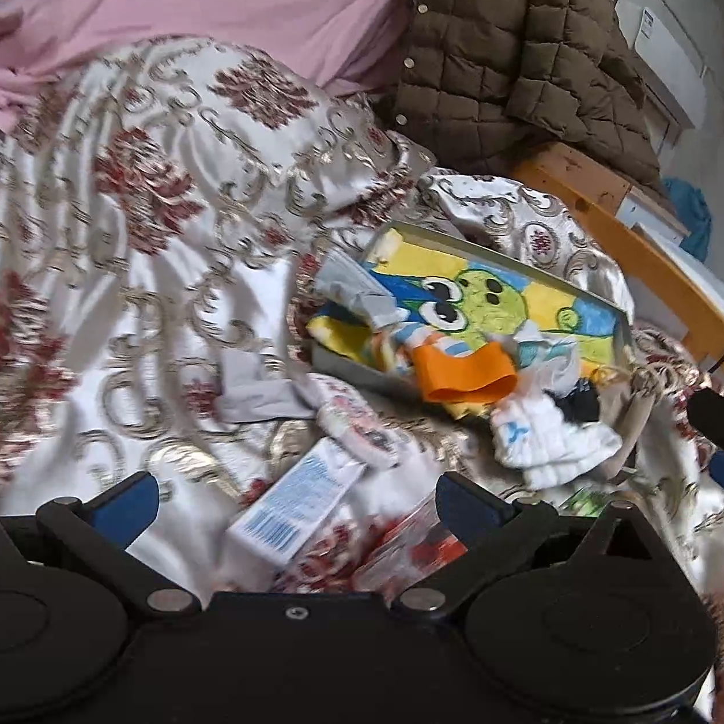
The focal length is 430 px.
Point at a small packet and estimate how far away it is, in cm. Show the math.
Location: (293, 514)
Edges: (276, 483), (323, 523)
Span in pixels = √((323 − 276)² + (523 − 483)²) = 62 px
Physical span ≈ 3.8 cm
Depth = focal length × physical span ÷ span in pixels = 430 × 3.8 ÷ 62 = 26.4 cm
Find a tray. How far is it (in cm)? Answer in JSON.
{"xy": [575, 295], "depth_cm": 48.4}
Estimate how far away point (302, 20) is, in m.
0.773
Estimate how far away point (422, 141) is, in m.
0.776
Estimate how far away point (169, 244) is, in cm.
45.5
